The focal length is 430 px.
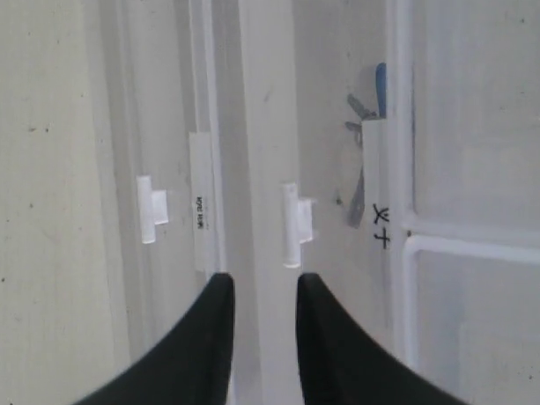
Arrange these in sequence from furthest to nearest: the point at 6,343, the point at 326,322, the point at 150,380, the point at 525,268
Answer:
1. the point at 6,343
2. the point at 525,268
3. the point at 326,322
4. the point at 150,380

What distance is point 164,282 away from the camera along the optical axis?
22.8cm

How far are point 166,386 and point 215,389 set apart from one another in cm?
1.4

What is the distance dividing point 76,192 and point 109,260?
3.7cm

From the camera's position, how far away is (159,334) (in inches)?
9.11

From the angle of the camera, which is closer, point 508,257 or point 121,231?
point 508,257

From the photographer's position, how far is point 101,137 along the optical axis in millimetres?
207

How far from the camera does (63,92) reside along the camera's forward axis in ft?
0.631

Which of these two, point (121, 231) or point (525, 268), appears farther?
point (121, 231)

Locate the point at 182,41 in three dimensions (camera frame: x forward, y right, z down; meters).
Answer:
(0.224, -0.045, -0.084)

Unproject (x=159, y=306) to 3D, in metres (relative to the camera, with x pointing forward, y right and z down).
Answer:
(0.230, -0.057, 0.054)

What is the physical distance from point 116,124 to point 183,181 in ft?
0.139

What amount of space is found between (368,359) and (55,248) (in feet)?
0.529

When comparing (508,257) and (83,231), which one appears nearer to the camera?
(508,257)

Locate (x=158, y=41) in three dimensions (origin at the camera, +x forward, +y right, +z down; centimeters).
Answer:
(22.5, -5.8, -8.4)

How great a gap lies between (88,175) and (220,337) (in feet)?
0.470

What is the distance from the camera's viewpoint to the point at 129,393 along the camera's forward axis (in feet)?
0.214

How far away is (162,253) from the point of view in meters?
0.224

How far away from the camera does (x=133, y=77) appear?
0.714 feet

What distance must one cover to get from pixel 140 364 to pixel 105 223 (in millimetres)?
149

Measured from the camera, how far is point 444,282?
5.48 inches

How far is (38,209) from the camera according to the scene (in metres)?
0.187

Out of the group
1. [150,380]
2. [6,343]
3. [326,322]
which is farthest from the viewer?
[6,343]
